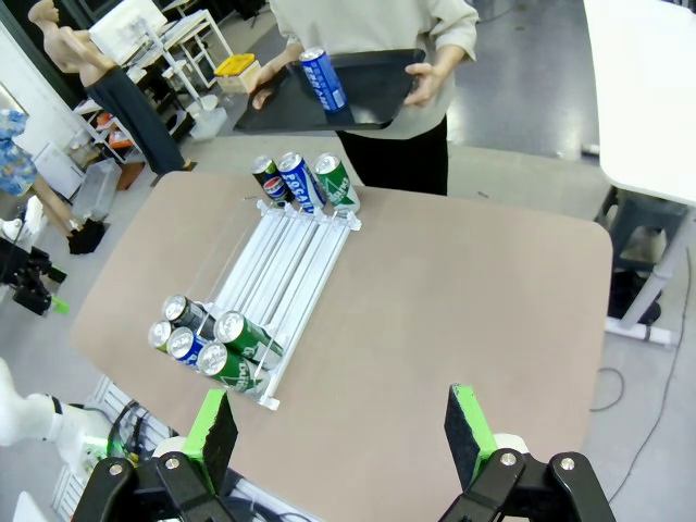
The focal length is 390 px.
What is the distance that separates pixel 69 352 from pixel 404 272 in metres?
2.622

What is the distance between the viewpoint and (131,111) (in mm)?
2151

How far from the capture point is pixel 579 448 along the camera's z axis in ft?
1.432

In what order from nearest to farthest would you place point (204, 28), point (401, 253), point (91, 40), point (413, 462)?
point (413, 462) < point (401, 253) < point (91, 40) < point (204, 28)

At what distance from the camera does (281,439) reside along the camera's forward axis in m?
0.582

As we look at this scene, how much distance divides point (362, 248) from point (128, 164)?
3256mm

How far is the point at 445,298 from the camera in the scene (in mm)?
620

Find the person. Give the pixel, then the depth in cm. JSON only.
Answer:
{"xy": [375, 22], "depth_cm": 66.5}

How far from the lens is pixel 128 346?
0.797m

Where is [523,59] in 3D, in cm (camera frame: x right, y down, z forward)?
(122.0, -145.6, 229.0)

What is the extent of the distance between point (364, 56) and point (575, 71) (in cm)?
221.2

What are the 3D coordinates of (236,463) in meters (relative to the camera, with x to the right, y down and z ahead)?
(-0.186, 0.325, 0.581)

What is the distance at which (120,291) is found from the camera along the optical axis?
2.955ft

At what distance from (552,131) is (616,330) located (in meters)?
1.174

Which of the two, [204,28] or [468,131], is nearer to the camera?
[468,131]

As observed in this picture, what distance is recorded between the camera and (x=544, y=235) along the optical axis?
0.616 m

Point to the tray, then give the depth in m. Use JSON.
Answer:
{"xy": [375, 82], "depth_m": 0.688}

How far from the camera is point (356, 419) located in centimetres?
56.5

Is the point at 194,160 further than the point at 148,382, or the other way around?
the point at 194,160

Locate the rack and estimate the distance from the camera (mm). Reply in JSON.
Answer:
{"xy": [288, 256], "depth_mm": 761}
